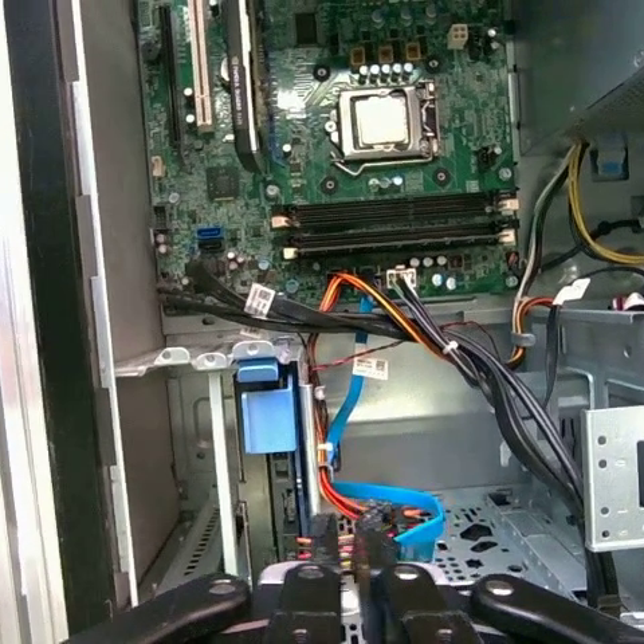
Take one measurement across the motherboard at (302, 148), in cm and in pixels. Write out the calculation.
Actual span: about 24.3 cm
Edges: (148, 155), (512, 140)
Apparent span = sqrt((512 - 148)^2 + (155 - 140)^2) = 364 px
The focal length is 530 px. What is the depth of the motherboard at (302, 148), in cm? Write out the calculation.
Distance = focal length * actual span / apparent span = 530 * 24.3 / 364 = 35.4 cm
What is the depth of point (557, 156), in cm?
36.3
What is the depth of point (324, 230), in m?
0.351
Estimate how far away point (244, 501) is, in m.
0.230
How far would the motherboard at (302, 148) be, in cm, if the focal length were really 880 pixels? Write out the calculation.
Distance = focal length * actual span / apparent span = 880 * 24.3 / 364 = 58.7 cm
